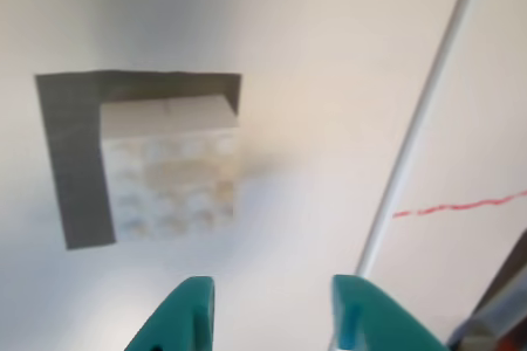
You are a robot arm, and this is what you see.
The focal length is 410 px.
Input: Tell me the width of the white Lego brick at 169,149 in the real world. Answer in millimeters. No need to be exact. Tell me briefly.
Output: It measures about 29 mm.
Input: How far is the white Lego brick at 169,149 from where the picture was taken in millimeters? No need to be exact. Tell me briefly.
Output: About 89 mm from the camera.
